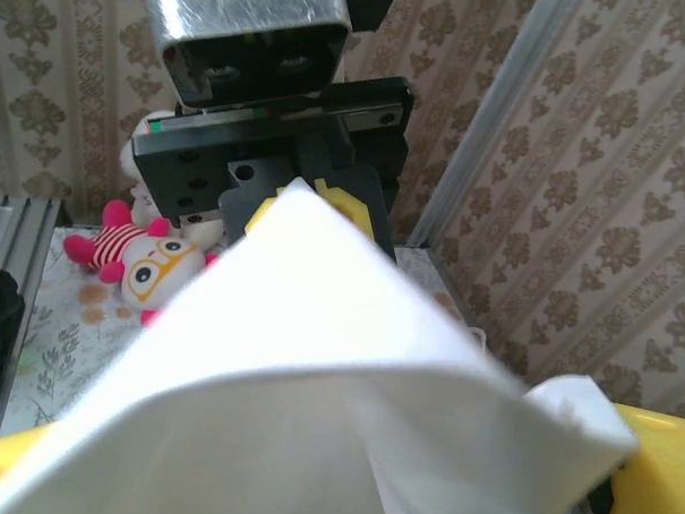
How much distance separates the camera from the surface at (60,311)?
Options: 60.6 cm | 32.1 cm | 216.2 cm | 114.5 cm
60.6 cm
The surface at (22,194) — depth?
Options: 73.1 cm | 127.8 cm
73.1 cm
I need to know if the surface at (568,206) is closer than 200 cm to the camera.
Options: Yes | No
Yes
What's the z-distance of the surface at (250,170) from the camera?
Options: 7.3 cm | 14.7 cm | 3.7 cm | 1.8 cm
14.7 cm
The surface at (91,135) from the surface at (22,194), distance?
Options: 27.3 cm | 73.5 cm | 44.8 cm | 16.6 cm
16.6 cm
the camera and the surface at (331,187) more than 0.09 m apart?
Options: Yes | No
Yes
